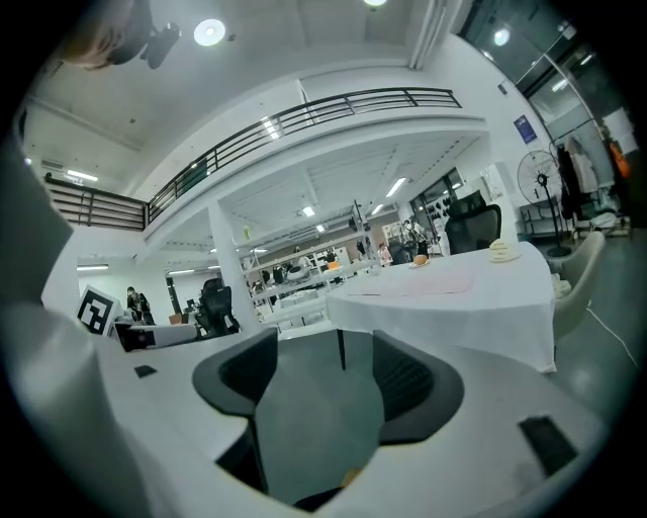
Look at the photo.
Prompt: distance from camera to the spot at <336, 154>? Roughly is fine.
Response: 2.1 meters.

Prompt: Distance of the spot at <220, 197> from the lens? Roughly is fine.
Response: 2.1 meters.

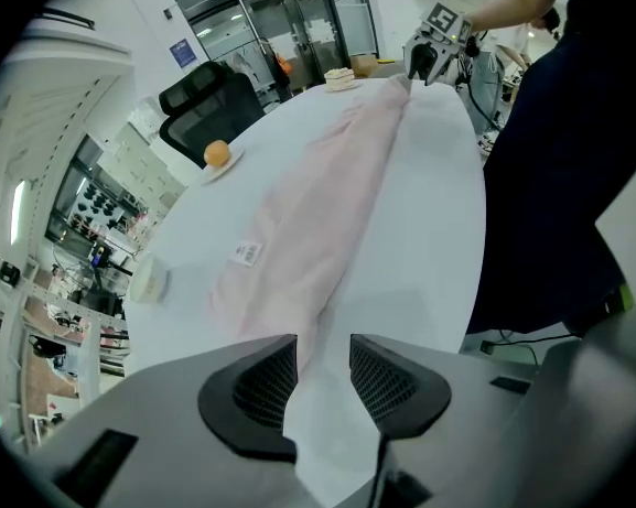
Prompt: distance from camera to the spot at <331, 184>? Roughly is fine.
Response: 0.2 meters.

Prompt: Distance of the spot at <192, 327> from the lens? Roughly is fine.
Response: 0.2 meters.

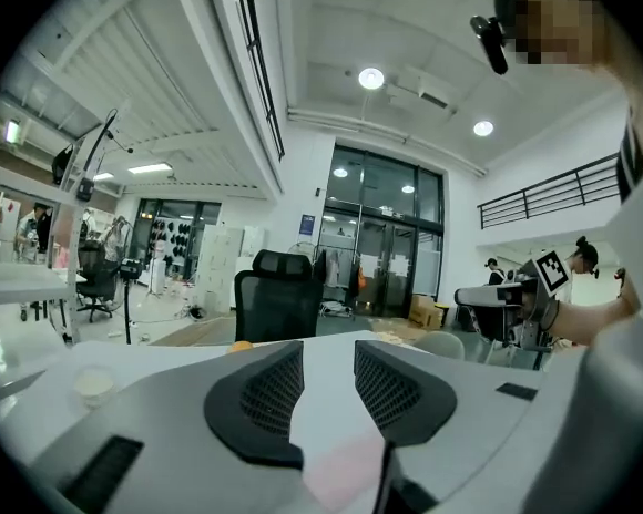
Prompt: distance from camera to the spot at <231, 199>? Roughly is fine.
Response: 3.8 meters.

Prompt: Distance of the spot at <448, 154> from the lens? Roughly is fine.
Response: 3.7 meters.

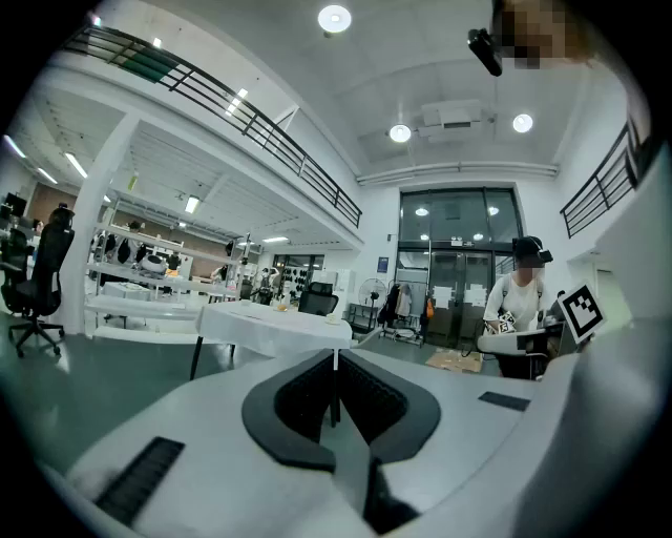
Prompt: distance from camera to the spot at <447, 252>? Roughly is fine.
Response: 3.9 meters.

Prompt: Distance of the spot at <393, 283> from the lens? Roughly is fine.
Response: 4.3 meters.

